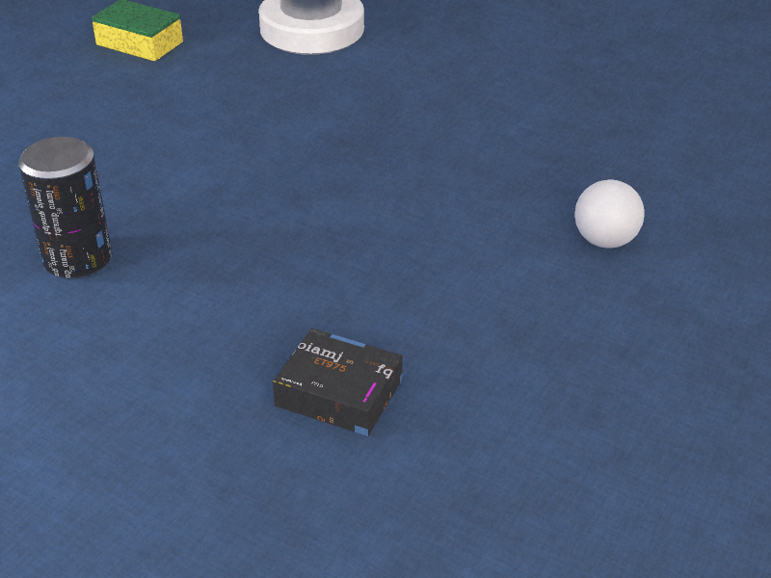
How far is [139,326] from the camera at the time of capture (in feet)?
3.301

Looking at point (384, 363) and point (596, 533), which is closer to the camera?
point (596, 533)

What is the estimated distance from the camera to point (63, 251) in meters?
1.031

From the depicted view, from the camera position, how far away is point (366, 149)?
1234 mm

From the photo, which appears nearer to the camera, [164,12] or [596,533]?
[596,533]

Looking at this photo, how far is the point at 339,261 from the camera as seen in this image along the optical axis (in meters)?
1.081

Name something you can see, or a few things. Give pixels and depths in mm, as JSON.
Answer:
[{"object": "sponge", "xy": [138, 29], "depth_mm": 1367}, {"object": "ball", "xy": [609, 214], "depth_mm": 1055}]

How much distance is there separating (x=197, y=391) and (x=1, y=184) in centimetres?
39.3

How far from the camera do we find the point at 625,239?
1.071 metres

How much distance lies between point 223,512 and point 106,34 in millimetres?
771

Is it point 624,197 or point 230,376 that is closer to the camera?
point 230,376

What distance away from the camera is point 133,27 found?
137.1cm

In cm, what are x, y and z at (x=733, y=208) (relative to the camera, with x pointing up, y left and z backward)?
(8.3, -36.2, -115.4)

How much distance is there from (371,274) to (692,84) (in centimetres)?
53.5

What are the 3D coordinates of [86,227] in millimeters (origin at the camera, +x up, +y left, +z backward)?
(56, 275, -1023)

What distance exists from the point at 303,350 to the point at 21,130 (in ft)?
1.715

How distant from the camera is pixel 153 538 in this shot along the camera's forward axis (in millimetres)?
825

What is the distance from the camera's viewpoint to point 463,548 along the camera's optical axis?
82.0 centimetres
